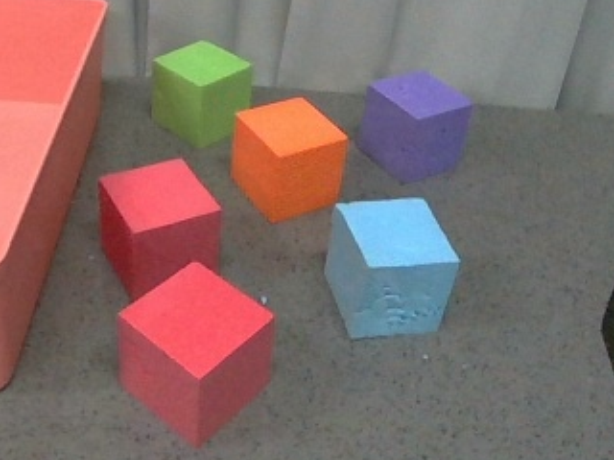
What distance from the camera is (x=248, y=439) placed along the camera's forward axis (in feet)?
1.363

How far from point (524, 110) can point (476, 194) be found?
17.1cm

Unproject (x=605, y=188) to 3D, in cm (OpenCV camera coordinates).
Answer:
(24.0, -3.5, 65.6)

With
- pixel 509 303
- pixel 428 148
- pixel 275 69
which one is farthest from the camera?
pixel 275 69

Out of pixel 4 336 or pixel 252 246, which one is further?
pixel 252 246

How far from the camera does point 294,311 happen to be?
497mm

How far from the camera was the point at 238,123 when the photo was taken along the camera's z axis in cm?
56.0

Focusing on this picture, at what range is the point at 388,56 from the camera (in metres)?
0.722

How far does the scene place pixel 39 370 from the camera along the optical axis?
0.430 m

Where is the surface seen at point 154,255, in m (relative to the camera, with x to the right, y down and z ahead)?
(-0.094, 0.016, 0.464)

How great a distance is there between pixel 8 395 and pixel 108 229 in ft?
0.403

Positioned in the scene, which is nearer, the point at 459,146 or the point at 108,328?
the point at 108,328

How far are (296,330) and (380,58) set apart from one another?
1.085ft

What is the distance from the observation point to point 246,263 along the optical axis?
52.5 centimetres

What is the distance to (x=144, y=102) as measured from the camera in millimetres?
683

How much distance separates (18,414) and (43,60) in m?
0.337

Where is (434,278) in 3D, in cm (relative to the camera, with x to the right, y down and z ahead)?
(7.3, 2.8, 46.6)

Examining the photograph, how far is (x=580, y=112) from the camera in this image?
2.508 ft

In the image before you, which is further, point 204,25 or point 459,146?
point 204,25

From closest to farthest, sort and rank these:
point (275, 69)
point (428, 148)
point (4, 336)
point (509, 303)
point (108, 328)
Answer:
1. point (4, 336)
2. point (108, 328)
3. point (509, 303)
4. point (428, 148)
5. point (275, 69)

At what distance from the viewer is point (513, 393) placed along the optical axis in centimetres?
46.9

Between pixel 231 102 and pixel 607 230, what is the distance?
0.306 meters

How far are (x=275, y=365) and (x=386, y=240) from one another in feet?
0.322
